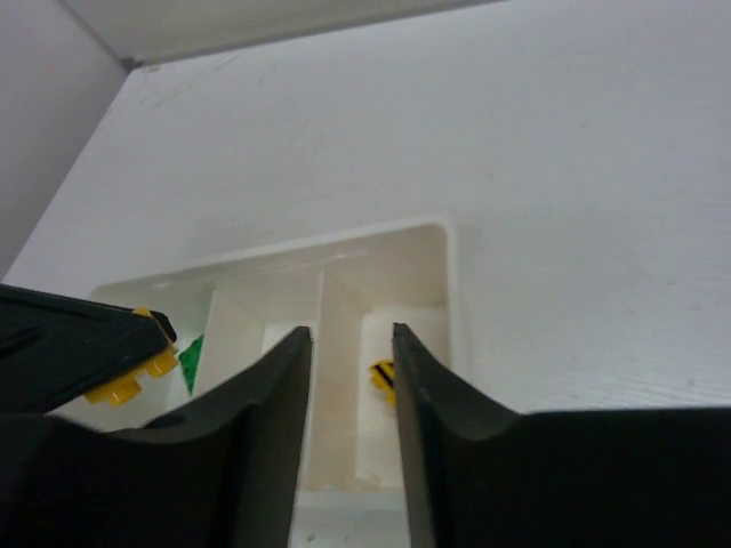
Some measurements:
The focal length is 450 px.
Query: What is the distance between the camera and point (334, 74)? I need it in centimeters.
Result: approximately 48 centimeters
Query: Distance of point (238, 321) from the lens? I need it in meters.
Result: approximately 0.33 meters
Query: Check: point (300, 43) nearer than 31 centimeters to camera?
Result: no
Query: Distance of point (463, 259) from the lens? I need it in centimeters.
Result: approximately 33 centimeters
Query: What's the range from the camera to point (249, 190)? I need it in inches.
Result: approximately 18 inches
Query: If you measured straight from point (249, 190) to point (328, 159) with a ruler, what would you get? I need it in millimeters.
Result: approximately 89 millimeters
